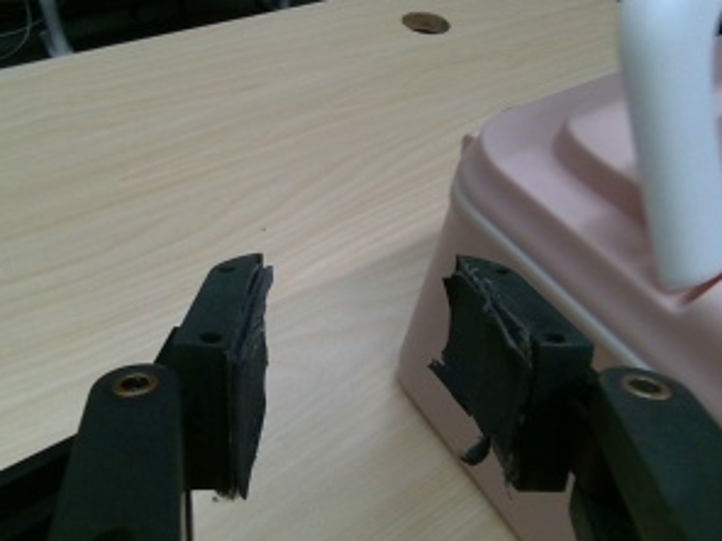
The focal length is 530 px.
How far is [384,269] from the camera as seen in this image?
0.325m

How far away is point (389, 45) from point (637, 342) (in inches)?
17.20

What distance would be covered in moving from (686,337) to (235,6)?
1.987 m

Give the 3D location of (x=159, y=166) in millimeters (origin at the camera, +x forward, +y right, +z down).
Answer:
(357, -140, -72)

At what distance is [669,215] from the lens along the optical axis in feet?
0.419

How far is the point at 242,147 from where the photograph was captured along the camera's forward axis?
1.252 ft

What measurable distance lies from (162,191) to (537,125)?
0.817 feet

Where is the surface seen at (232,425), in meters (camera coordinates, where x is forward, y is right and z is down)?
(0.071, -0.018, 0.021)

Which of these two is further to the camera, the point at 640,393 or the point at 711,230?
the point at 711,230

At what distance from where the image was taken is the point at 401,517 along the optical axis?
0.233 m

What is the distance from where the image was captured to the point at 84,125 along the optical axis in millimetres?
376

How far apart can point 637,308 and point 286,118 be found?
327 millimetres

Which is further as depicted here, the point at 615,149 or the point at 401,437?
the point at 401,437

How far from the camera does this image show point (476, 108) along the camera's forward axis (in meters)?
0.456

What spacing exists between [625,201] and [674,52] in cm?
4.8

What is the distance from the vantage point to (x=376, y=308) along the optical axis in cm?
30.6

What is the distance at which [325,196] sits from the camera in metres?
0.360

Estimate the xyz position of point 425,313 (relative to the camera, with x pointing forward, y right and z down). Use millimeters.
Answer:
(234, 27, 19)

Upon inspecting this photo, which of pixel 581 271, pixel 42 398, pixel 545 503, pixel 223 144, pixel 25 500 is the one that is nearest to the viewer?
pixel 25 500

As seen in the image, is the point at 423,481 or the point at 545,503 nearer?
the point at 545,503

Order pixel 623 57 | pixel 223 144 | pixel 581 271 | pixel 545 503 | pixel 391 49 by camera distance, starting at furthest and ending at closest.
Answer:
pixel 391 49, pixel 223 144, pixel 545 503, pixel 581 271, pixel 623 57

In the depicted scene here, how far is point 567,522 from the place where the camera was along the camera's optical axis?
0.207 meters

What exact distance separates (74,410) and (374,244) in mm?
193
